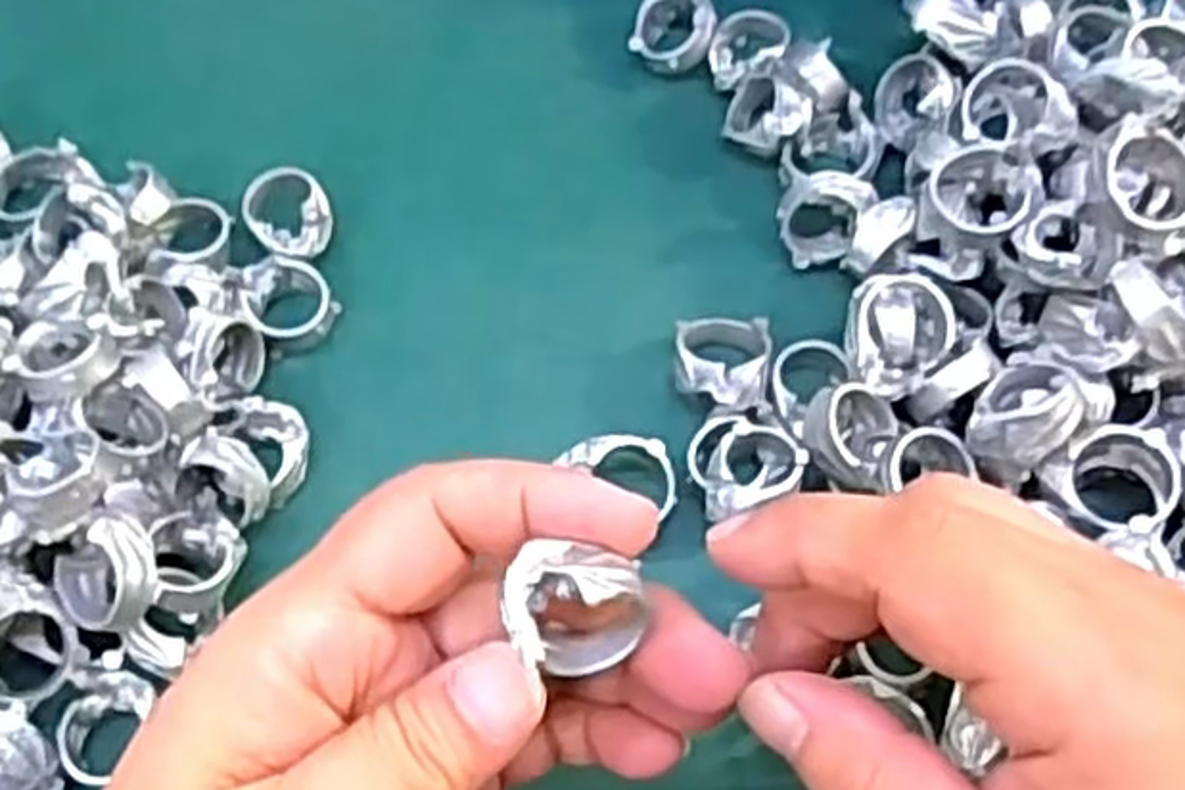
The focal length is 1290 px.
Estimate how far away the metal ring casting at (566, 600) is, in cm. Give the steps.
Endpoints: (500, 609), (650, 609)
True span ≈ 2.6 cm
Apparent span = 650 - 500 = 150 px
Depth = focal length * true span / apparent span = 1290 * 2.6 / 150 = 22.4 cm
